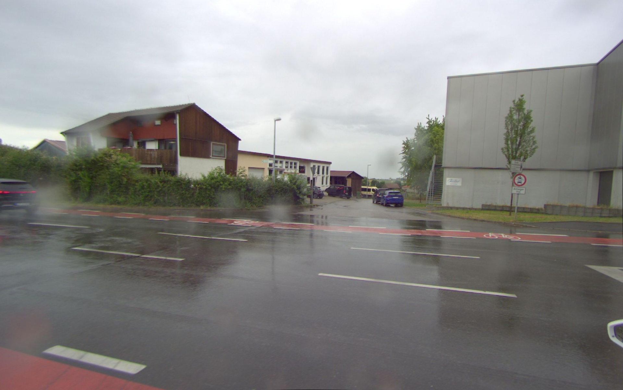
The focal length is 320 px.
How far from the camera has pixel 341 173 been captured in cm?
5808

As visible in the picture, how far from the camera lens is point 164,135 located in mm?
30508

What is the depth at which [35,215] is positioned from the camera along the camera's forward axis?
13.6 m

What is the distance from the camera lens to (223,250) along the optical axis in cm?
2065

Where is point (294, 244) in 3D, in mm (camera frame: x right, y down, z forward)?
(-1476, 3502, 24648)

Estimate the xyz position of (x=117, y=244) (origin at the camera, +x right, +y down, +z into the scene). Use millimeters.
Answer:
(-12034, 2777, 19626)

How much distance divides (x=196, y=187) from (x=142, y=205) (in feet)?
10.3

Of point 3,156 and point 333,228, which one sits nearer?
point 333,228

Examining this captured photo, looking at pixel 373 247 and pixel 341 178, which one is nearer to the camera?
pixel 373 247

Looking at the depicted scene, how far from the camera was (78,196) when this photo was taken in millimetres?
20536

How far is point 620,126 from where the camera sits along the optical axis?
19065mm

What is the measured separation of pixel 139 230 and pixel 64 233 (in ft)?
20.9

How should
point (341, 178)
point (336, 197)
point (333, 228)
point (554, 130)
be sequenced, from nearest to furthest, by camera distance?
point (333, 228)
point (554, 130)
point (336, 197)
point (341, 178)

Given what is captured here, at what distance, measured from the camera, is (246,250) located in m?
21.6

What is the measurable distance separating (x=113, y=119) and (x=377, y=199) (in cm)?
2851

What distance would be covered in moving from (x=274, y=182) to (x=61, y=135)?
24483mm

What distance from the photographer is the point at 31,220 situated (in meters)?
14.1

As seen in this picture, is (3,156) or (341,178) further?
(341,178)

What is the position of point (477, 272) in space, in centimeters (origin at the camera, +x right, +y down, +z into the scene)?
(1361, 604, 2661)

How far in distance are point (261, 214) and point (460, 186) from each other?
1720 centimetres

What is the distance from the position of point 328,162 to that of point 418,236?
146 ft

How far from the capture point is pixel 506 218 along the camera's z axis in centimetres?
1501

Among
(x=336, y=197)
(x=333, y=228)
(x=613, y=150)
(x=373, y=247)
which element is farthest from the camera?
(x=336, y=197)
